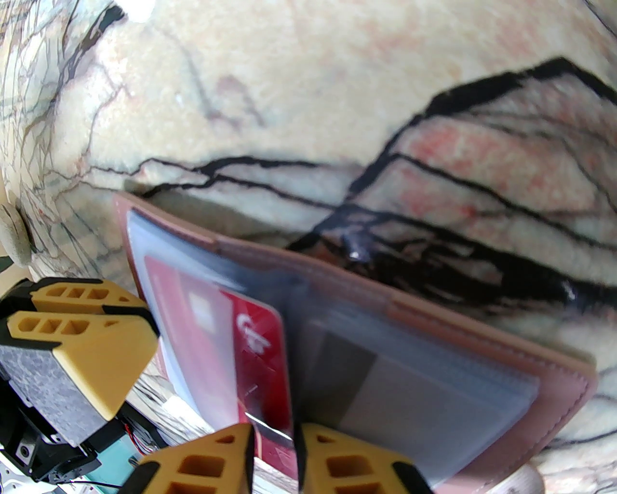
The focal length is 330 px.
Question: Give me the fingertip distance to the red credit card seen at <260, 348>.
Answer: Looks like 1.1 inches.

